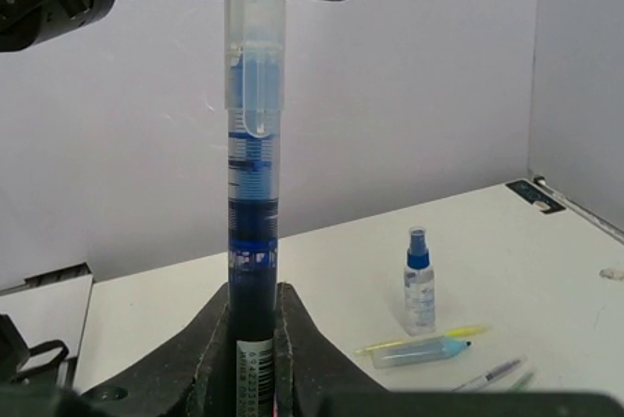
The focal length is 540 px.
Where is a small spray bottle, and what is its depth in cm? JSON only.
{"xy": [419, 270], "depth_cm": 55.4}
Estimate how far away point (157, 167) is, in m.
0.786
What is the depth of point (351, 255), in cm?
76.0
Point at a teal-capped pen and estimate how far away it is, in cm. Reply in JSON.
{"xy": [440, 348], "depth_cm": 56.4}
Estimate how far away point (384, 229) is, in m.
0.804
